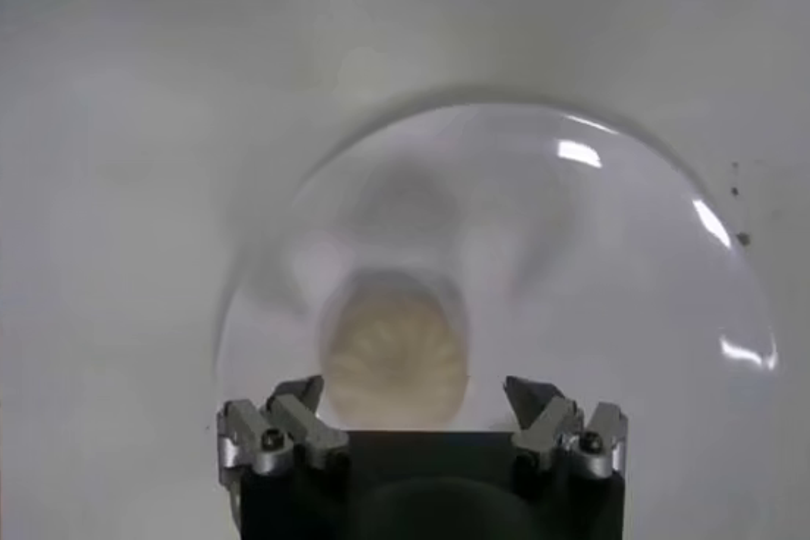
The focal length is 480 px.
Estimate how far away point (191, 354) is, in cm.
26.5
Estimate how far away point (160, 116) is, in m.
0.269
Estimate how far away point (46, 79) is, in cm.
26.7
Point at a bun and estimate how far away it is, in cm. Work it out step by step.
Position in the image: (395, 354)
Edge pixels: (322, 355), (465, 355)
Size in the image = 465 - 322 = 143 px
Real size ≈ 8.0 cm
Depth = focal length · real size / size in the image = 480 · 8.0 / 143 = 26.9 cm
